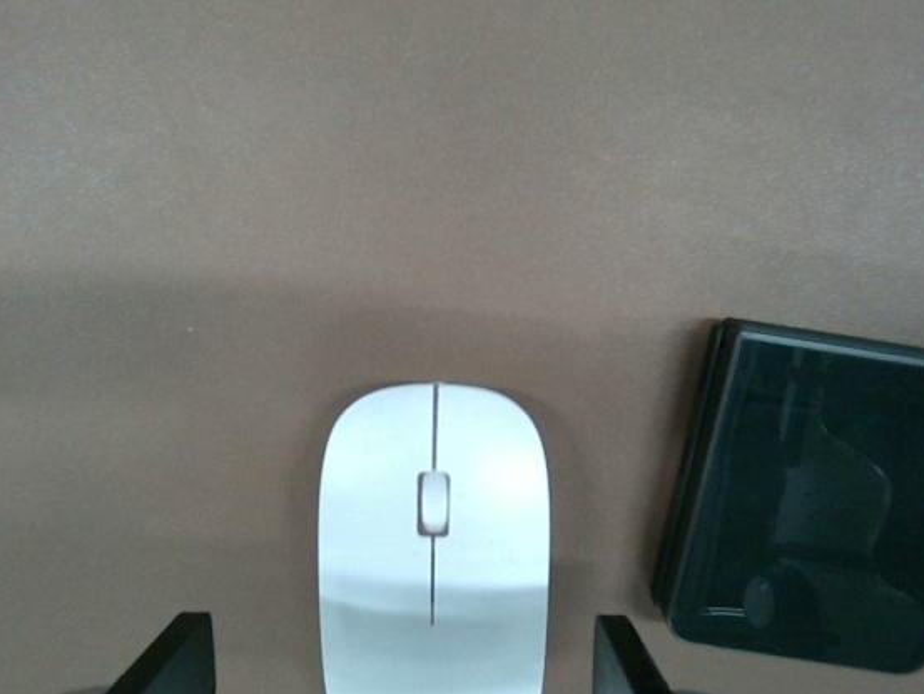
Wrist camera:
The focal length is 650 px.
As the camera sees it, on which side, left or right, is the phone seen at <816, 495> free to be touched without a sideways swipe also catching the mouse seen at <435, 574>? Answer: Right.
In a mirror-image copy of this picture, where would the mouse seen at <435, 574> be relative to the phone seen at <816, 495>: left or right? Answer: Right.
